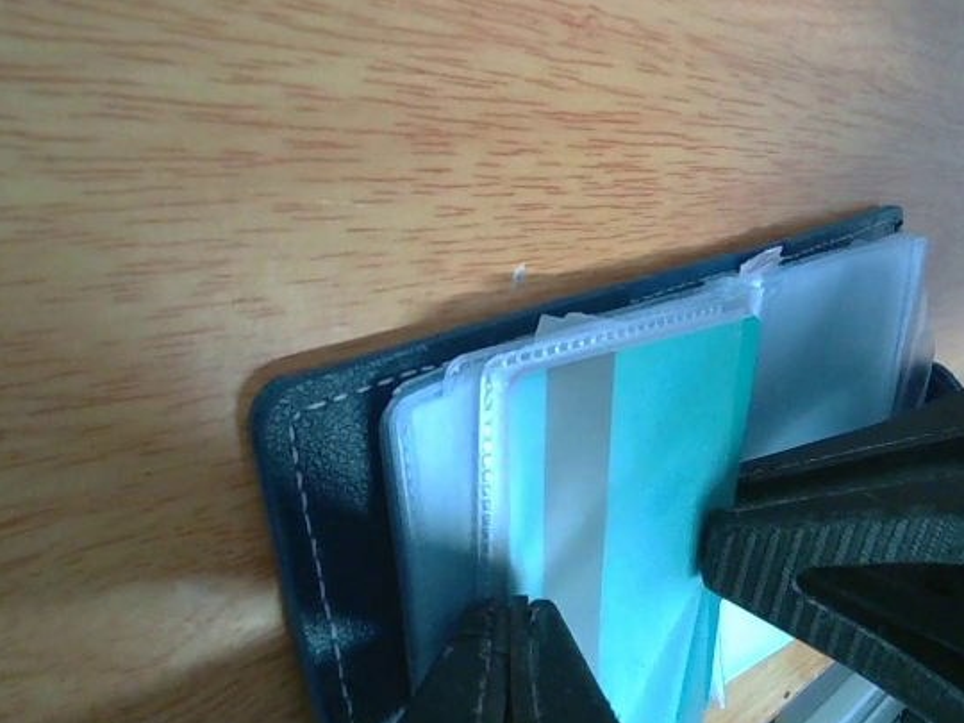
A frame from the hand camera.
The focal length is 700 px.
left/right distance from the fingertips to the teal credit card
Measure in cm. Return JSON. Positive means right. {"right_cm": 1.7}
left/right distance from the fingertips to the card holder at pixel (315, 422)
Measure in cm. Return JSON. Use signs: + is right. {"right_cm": -2.1}
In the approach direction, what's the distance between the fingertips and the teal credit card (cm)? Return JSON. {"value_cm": 1.9}
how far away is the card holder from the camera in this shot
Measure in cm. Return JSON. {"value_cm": 7.6}
